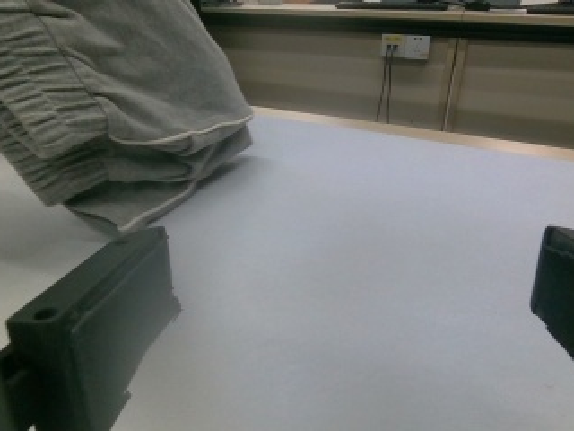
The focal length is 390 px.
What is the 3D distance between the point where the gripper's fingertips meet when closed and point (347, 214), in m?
0.179

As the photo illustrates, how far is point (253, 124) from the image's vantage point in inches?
18.72

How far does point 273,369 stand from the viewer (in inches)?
6.91

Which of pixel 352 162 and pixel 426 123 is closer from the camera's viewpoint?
pixel 352 162

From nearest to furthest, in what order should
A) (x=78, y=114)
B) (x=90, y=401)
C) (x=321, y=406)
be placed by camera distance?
(x=90, y=401) < (x=321, y=406) < (x=78, y=114)

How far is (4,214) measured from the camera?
305 millimetres

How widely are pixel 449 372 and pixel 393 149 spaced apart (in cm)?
26.7

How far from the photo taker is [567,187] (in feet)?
1.026

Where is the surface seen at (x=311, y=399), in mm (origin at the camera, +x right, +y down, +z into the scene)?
(10, 76, 161)

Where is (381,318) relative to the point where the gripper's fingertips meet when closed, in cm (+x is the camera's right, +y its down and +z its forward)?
(3.1, 4.7, 8.6)

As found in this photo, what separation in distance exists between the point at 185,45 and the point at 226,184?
0.111m

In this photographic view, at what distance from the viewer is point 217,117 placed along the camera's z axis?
32.1 centimetres

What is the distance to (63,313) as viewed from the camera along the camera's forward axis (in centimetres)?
6.3

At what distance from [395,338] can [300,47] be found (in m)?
1.514

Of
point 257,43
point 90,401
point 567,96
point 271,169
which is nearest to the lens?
point 90,401

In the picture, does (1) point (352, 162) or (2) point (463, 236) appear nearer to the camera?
(2) point (463, 236)

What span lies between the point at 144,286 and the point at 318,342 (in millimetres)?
122

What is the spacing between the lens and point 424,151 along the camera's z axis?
38.8 centimetres

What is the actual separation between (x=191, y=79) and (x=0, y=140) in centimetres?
13.0

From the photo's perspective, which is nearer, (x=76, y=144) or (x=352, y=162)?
(x=76, y=144)

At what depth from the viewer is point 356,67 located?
146.7 cm

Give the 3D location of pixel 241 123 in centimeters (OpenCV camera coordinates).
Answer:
(-3.7, -7.6, 32.5)

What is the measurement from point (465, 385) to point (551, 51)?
1.444m

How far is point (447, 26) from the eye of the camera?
128.5 centimetres

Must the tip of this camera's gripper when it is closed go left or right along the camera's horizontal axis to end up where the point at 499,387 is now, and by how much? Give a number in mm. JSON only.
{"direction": "right", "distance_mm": 74}

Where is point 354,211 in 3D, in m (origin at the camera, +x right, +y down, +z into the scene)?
(0.051, -0.003, 0.291)

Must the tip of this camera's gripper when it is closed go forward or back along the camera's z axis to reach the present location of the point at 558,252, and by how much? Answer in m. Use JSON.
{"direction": "back", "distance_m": 0.037}
